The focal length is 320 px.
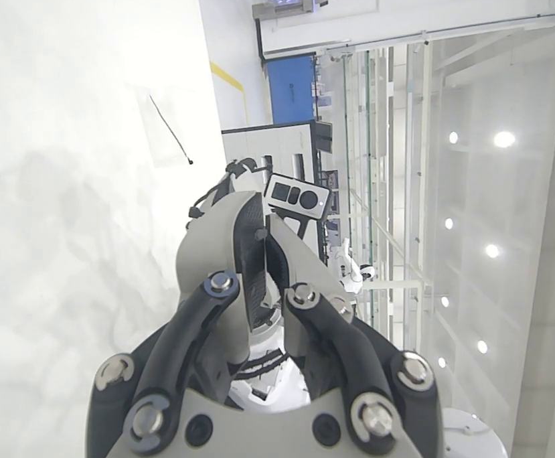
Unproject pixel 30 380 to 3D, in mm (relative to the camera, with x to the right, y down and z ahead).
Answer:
(-162, 99, 191)

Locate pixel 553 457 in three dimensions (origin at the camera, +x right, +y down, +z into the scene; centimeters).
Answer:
(289.9, 239.9, 326.8)

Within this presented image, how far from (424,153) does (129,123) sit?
517.6cm

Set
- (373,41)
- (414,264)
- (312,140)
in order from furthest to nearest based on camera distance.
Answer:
1. (414,264)
2. (373,41)
3. (312,140)

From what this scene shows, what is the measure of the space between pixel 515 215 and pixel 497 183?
41.9 centimetres

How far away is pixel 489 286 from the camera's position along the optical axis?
13.264 feet

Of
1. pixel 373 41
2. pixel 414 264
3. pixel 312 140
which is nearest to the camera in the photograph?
pixel 312 140

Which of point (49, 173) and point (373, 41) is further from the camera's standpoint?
point (373, 41)

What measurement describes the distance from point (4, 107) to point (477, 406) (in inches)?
233.45

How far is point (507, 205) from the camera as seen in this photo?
3.579 metres

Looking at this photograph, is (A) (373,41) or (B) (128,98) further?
(A) (373,41)

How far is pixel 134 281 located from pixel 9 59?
211 mm

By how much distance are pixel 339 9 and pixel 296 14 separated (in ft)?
1.636

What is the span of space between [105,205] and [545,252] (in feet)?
13.692

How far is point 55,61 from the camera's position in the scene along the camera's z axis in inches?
8.83

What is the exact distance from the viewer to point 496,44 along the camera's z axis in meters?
3.389

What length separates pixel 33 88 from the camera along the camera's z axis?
20.4 centimetres

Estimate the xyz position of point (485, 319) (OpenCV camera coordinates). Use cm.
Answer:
(278.1, 120.2, 419.5)

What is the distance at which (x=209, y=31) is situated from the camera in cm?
221.3

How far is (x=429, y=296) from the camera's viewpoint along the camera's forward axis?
17.007ft

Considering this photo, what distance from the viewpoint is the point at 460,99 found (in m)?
4.022

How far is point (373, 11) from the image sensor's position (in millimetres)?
3342

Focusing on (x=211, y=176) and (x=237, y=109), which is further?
(x=237, y=109)
